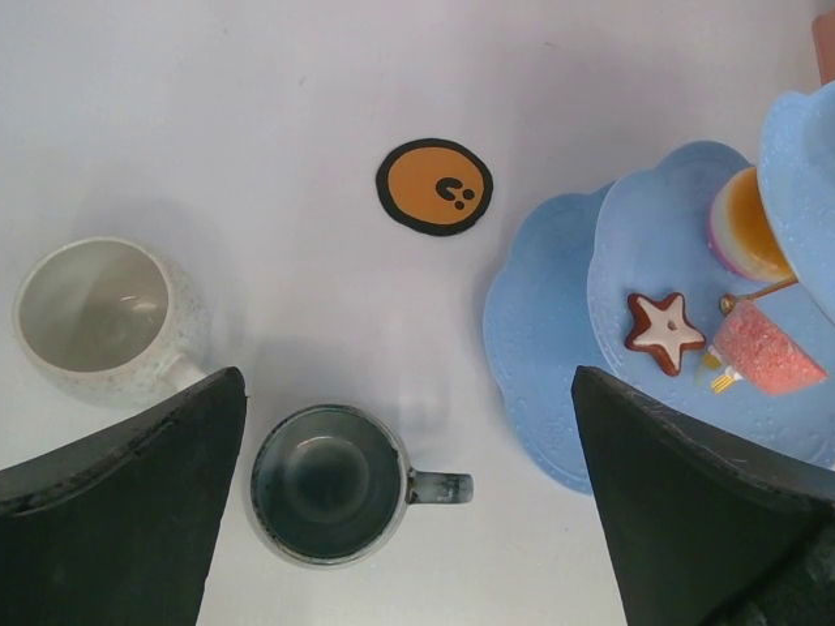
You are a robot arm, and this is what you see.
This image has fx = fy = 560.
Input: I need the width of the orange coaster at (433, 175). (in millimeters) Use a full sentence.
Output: In reality, the orange coaster at (433, 175) is 87mm wide.
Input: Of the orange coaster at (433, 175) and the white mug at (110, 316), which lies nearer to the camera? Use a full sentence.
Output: From the camera's viewpoint, the closer of the orange coaster at (433, 175) and the white mug at (110, 316) is the white mug.
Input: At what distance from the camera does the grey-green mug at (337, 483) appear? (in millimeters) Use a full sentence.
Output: From where the picture was taken, the grey-green mug at (337, 483) is about 359mm away.
